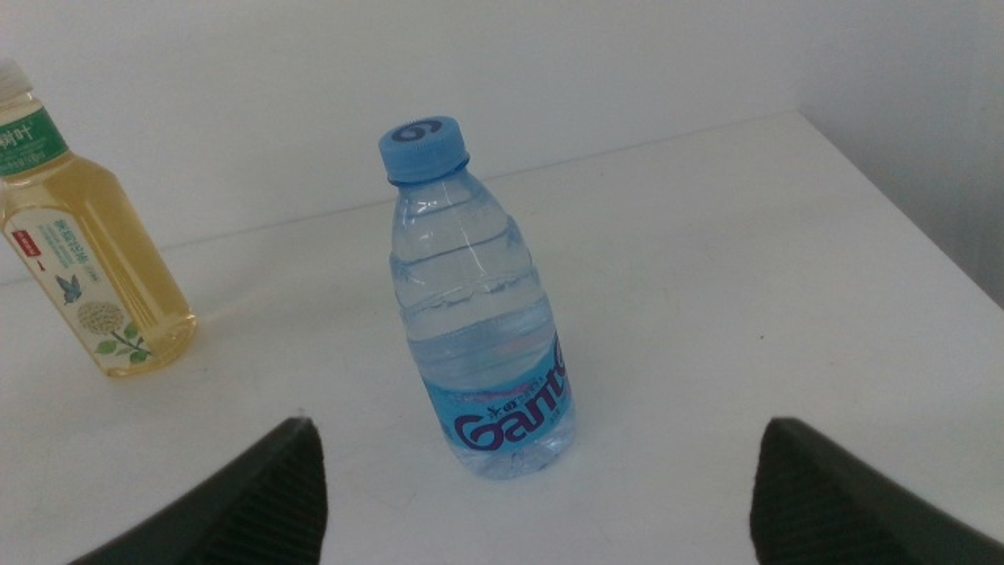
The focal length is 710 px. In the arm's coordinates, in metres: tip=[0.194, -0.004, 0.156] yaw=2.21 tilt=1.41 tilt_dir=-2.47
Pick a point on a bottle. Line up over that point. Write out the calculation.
Bottle: at (472, 298)
Going straight down, the gripper lands: below the image
Error right in the image ~ -0.029 m
Error up in the image ~ 0.156 m
Image right, in the arm's axes = (cos(yaw), sin(yaw)) = (cos(2.21), sin(2.21)) = (-0.597, 0.803)
Image up, in the arm's axes = (-sin(yaw), cos(yaw)) = (-0.803, -0.597)
Move = error right * image right + error up * image up = -0.029 * (-0.597, 0.803) + 0.156 * (-0.803, -0.597) = (-0.108, -0.116) m
New position = tip + move = (0.194, -0.004) + (-0.108, -0.116) = (0.086, -0.120) m
Distance to move = sqrt((-0.108)**2 + (-0.116)**2) = 0.158 m
Lined up before the move (within 0.02 m)? 0.158 >= 0.02, so no
